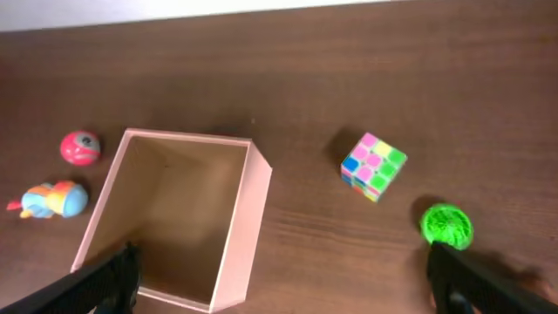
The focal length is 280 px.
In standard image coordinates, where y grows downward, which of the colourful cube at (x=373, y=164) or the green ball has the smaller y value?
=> the colourful cube
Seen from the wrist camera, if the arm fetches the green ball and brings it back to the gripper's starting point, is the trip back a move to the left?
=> yes
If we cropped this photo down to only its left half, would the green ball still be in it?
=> no
